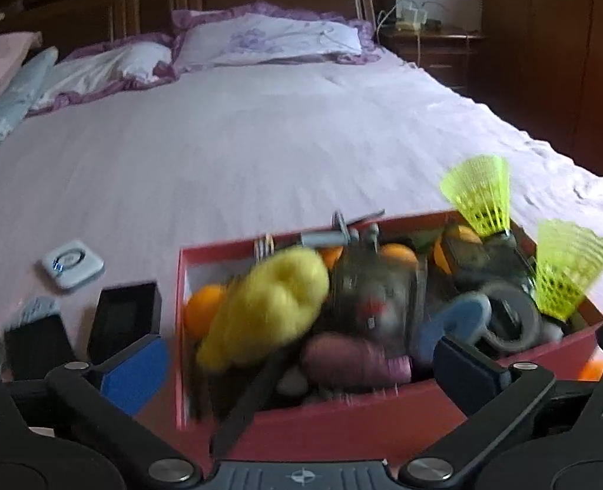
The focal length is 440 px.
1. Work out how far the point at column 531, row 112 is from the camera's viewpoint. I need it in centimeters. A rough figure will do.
About 162 cm from the camera.
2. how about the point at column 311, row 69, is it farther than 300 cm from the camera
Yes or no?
no
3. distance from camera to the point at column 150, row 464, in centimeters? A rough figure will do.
Around 6 cm.
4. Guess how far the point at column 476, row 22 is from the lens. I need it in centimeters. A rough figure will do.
Approximately 184 cm.
